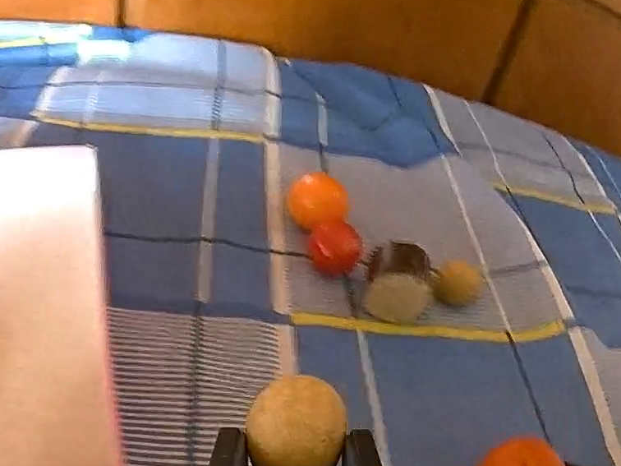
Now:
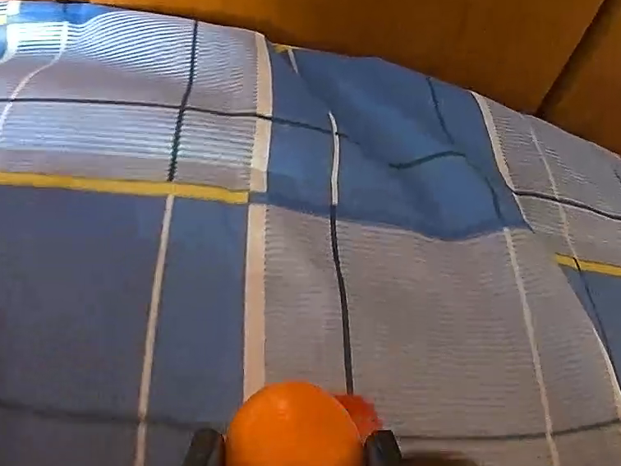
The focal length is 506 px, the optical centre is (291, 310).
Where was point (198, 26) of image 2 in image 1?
[222, 43]
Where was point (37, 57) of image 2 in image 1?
[107, 61]
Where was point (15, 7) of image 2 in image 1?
[84, 29]
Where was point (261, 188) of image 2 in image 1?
[274, 134]
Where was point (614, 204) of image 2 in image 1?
[541, 155]
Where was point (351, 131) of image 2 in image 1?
[333, 104]
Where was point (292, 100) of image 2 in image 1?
[292, 86]
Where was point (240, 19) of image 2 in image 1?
[252, 39]
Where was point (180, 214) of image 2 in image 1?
[220, 147]
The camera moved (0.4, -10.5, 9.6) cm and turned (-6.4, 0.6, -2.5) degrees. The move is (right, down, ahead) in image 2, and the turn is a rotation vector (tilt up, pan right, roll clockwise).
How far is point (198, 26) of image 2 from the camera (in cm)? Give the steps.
Match in image 1: (222, 43)
Lens distortion: too large to triangulate
Depth by eye ≈ 26.9 cm
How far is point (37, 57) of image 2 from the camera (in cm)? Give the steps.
Match in image 1: (107, 61)
Lens distortion: too large to triangulate
Depth by eye ≈ 25.8 cm
